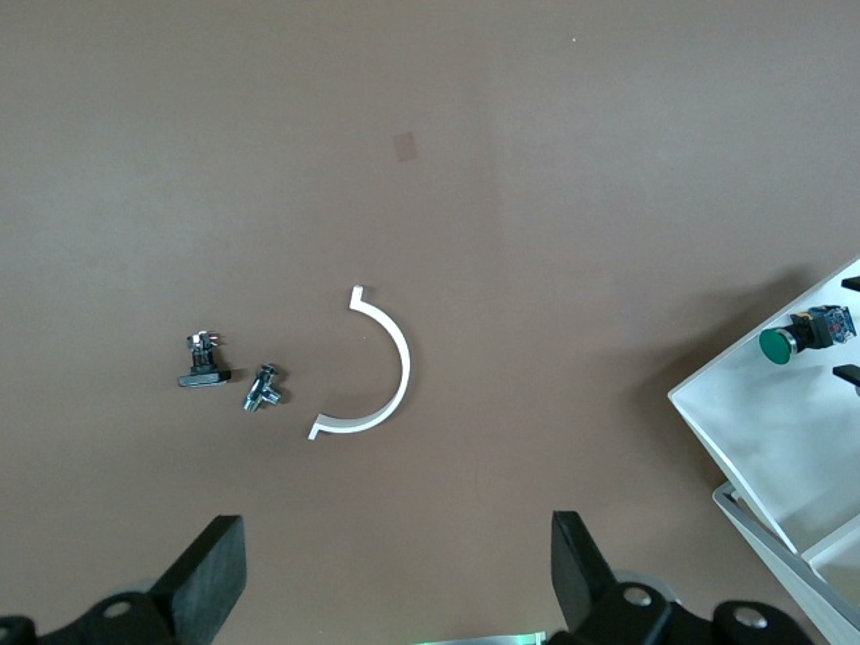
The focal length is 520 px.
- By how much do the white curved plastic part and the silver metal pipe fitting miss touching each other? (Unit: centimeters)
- 4.7 centimeters
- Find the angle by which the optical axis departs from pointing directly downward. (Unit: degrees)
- 10°
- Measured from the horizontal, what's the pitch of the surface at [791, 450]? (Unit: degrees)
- 5°
